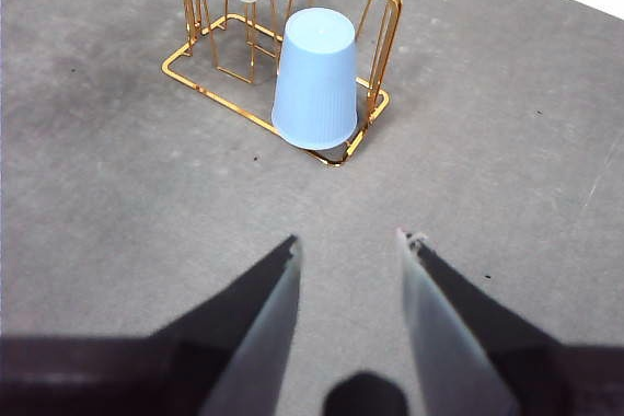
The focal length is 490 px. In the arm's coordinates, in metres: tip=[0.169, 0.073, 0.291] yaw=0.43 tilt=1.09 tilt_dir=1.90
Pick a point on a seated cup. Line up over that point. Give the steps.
Seated cup: pixel (315, 80)
Where the gripper would land: below the picture
Gap right in the picture: about -0.006 m
Gap up in the picture: about 0.232 m
Picture right, in the arm's axes = (cos(yaw), sin(yaw)) = (cos(0.43), sin(0.43)) = (0.909, 0.417)
Picture up, in the arm's axes = (-sin(yaw), cos(yaw)) = (-0.417, 0.909)
Move = gap right * picture right + gap up * picture up = -0.006 * (0.909, 0.417) + 0.232 * (-0.417, 0.909) = (-0.102, 0.208) m
New position = tip + move = (0.169, 0.073) + (-0.102, 0.208) = (0.067, 0.281) m
Distance to move = sqrt((-0.102)^2 + 0.208^2) = 0.232 m
Lined up before the move (within 0.02 m)? 0.232 >= 0.02, so no
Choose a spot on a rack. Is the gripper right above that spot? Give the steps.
Rack: pixel (386, 46)
Where the gripper would land: below the picture
Gap right in the picture: about 0.054 m
Gap up in the picture: about 0.288 m
Picture right, in the arm's axes = (cos(yaw), sin(yaw)) = (cos(0.43), sin(0.43)) = (0.909, 0.417)
Picture up, in the arm's axes = (-sin(yaw), cos(yaw)) = (-0.417, 0.909)
Move = gap right * picture right + gap up * picture up = 0.054 * (0.909, 0.417) + 0.288 * (-0.417, 0.909) = (-0.071, 0.284) m
New position = tip + move = (0.169, 0.073) + (-0.071, 0.284) = (0.098, 0.357) m
Distance to move = sqrt((-0.071)^2 + 0.284^2) = 0.293 m
Lined up (within 0.02 m)? 0.293 >= 0.02, so no
